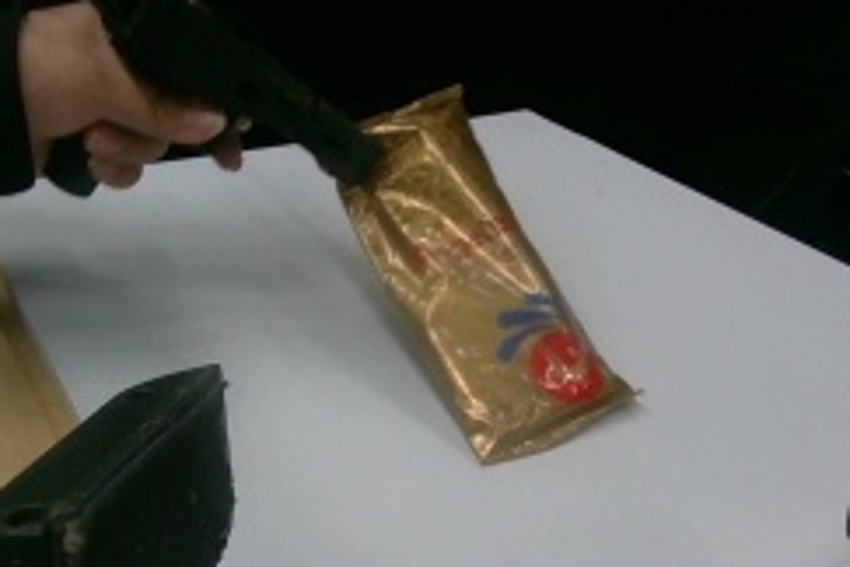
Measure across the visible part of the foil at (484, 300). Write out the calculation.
Physical size: about 18.3 cm
Edge pixels: (379, 118), (564, 439)
Size in the image = sqrt((564 - 379)^2 + (439 - 118)^2) = 370 px
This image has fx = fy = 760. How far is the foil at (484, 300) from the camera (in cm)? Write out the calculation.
Distance from the camera = focal length * physical size / size in the image = 760 * 18.3 / 370 = 37.6 cm
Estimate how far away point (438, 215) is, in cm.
37.2
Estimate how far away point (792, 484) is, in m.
0.350
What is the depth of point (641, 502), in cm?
33.1
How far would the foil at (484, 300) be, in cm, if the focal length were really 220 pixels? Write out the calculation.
Distance from the camera = focal length * physical size / size in the image = 220 * 18.3 / 370 = 10.9 cm
